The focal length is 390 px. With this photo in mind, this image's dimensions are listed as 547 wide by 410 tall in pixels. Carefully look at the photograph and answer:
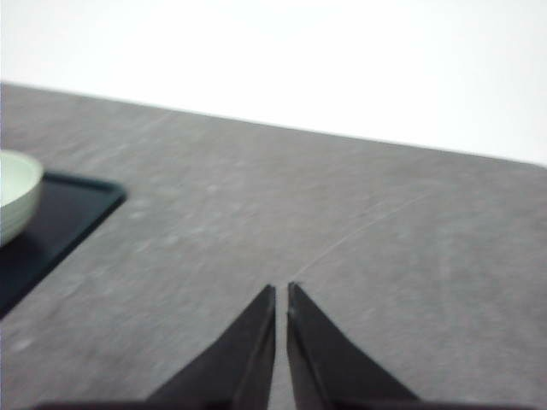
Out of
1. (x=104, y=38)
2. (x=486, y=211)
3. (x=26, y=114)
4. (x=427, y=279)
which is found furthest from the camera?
(x=104, y=38)

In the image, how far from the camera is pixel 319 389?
0.236ft

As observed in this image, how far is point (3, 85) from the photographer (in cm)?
72.2

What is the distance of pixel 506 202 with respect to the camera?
1.805ft

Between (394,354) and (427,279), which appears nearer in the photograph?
(394,354)

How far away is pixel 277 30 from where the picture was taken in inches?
25.29

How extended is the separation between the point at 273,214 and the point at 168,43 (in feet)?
1.353

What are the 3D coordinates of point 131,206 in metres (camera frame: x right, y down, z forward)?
(-0.162, 0.003, 0.420)

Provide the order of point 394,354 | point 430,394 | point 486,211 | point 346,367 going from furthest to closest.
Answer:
point 486,211
point 394,354
point 430,394
point 346,367

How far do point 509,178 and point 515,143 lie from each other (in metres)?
0.095

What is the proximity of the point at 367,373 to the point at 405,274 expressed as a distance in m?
0.320

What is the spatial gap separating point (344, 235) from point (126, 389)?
25.9 centimetres

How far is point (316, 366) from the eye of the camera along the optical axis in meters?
0.078

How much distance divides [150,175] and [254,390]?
1.461 ft

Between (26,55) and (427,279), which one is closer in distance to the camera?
(427,279)

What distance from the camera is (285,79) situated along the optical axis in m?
0.679

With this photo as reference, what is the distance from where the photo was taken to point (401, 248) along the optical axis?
412 mm

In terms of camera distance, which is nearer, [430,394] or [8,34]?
[430,394]

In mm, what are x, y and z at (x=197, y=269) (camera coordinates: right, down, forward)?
(-74, 58, 344)

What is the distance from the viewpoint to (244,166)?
0.552 metres

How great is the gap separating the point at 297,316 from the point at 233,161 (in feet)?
1.551

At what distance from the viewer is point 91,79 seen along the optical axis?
717 mm

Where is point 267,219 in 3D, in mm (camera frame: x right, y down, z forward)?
(-15, 17, 432)
